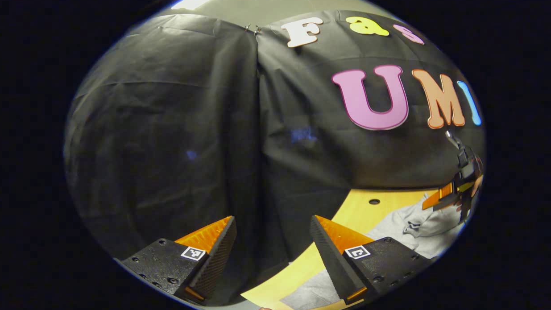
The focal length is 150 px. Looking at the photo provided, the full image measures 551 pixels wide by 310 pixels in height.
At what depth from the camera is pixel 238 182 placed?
52.0 cm

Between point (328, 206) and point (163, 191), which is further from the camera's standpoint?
point (328, 206)

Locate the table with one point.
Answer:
(358, 212)

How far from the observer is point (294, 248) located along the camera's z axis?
74.7cm

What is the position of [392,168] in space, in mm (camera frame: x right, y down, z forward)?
(537, 68, 491)

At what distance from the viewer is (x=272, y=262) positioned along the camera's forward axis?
2.074ft

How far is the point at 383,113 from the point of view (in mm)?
458

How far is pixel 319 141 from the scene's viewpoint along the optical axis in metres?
0.662

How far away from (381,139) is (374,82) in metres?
0.296

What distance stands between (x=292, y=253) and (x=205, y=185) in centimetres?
82.4

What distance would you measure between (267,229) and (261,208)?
0.174 meters

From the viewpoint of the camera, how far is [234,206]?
47.9 cm

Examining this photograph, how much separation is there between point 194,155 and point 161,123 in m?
0.145

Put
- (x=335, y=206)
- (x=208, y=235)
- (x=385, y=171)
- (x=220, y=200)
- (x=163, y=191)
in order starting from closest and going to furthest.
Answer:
(x=208, y=235) → (x=163, y=191) → (x=220, y=200) → (x=385, y=171) → (x=335, y=206)

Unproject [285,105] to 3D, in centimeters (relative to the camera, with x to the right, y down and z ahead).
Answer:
(5.0, -28.2, 68.3)

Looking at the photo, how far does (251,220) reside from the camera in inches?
21.92

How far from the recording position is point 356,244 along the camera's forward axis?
0.076 meters

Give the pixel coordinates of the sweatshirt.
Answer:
(429,226)

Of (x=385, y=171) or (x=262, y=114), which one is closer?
(x=385, y=171)
